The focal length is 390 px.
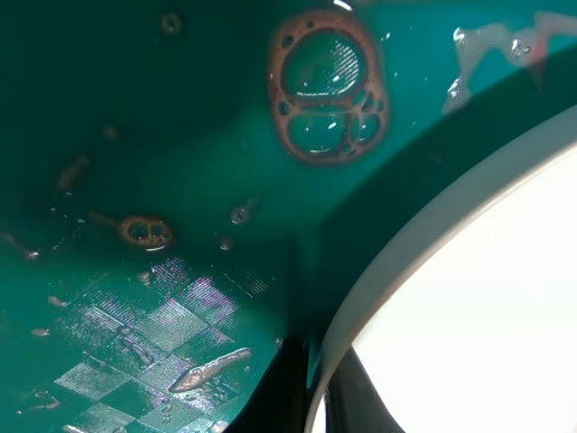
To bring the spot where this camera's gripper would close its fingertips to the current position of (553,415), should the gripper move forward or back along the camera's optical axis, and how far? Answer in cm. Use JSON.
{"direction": "forward", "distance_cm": 3.7}

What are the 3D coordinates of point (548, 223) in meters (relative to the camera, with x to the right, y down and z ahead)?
(0.061, 0.002, 0.086)

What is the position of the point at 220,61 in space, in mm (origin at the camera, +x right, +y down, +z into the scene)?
(-11, -24, 62)

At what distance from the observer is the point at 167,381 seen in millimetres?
102

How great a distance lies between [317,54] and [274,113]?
0.012 m

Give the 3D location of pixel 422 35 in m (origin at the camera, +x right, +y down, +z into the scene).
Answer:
(0.022, -0.030, 0.063)

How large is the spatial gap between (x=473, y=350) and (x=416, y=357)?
0.057 feet

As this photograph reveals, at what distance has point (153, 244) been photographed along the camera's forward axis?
7.9 cm

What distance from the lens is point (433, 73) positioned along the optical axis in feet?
0.219

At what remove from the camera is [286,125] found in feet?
0.226

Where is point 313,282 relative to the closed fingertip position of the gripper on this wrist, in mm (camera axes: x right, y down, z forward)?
(0, -19, -6)

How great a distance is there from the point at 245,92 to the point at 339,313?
0.183 feet

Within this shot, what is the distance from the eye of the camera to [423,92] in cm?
6.8

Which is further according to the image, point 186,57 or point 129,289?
point 129,289

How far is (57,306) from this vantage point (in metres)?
0.085

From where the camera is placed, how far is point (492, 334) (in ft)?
0.343

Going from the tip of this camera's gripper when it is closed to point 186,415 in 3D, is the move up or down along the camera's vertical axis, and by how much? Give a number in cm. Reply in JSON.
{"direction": "down", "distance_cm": 2.2}

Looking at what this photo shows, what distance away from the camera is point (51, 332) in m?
0.089

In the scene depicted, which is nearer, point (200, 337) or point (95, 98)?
point (95, 98)

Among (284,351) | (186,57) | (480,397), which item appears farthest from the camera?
(480,397)

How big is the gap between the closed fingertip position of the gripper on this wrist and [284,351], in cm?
1.5

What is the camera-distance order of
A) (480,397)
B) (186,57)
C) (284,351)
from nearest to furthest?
(186,57) < (284,351) < (480,397)

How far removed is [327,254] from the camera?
8.6cm

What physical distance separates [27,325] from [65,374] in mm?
18

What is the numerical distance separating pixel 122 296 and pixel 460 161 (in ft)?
0.250
